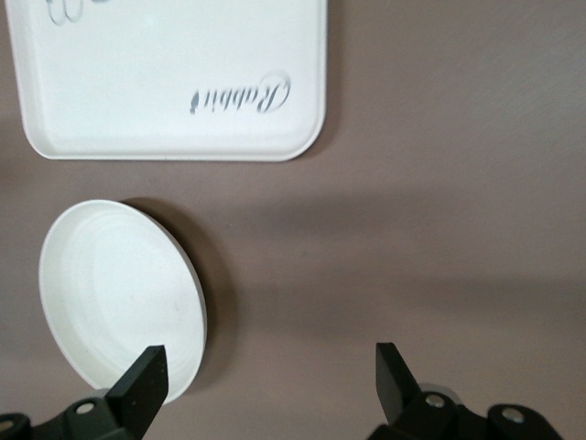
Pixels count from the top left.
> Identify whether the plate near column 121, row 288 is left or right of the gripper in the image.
left
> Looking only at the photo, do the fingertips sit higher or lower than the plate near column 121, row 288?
lower
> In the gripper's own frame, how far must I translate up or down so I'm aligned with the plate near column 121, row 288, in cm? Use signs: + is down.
2.5
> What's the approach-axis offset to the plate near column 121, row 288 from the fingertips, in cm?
17.6
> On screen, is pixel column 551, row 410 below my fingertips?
yes
